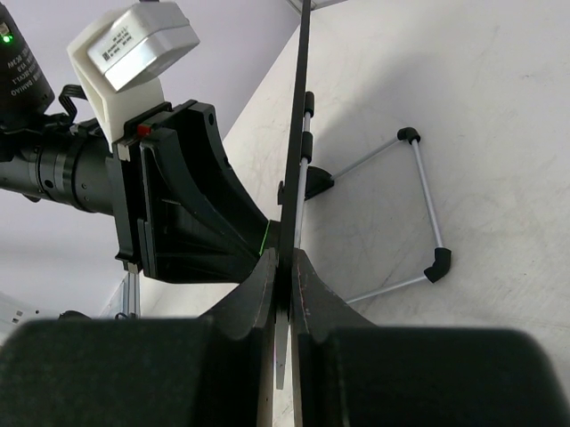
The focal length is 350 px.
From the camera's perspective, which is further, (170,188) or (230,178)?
(230,178)

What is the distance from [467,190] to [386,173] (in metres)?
0.086

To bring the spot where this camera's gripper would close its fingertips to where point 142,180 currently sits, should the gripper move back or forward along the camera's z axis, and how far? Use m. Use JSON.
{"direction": "forward", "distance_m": 0.048}

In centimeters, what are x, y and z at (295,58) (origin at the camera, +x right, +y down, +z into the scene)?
(1.8, -31.3, 67.5)

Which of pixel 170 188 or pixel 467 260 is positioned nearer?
pixel 170 188

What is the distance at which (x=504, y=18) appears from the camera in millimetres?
308

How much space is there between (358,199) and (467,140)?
0.110 m

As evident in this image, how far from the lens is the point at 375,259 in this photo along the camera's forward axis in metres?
0.296

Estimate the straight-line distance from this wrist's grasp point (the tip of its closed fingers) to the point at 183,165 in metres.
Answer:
0.088

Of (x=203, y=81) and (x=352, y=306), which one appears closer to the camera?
(x=352, y=306)

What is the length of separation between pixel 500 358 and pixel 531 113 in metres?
0.280

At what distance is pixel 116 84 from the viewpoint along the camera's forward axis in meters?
0.168

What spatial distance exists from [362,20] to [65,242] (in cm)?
76.6

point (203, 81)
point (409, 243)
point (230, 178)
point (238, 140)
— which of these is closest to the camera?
point (230, 178)

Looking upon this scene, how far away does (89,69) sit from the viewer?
16.5 centimetres

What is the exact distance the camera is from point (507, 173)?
24.0 centimetres

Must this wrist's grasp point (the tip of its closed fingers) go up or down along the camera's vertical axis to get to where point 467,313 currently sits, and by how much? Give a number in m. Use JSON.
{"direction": "down", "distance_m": 0.043}

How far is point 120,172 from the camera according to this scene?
190 millimetres

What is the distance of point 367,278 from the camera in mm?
293

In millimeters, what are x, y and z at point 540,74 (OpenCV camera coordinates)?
(189, -107, 256)

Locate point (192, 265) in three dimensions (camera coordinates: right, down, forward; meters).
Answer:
(-0.063, 0.032, 0.234)

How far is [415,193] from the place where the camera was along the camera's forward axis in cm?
29.5

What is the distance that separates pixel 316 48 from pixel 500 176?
0.468 meters

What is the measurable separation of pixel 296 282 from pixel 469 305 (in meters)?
0.164

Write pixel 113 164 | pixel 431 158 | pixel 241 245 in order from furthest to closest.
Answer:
pixel 431 158 → pixel 241 245 → pixel 113 164

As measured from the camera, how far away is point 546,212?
8.28 inches

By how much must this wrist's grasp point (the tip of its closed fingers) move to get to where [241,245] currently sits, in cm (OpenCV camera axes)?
(-2.7, 0.0, 7.3)
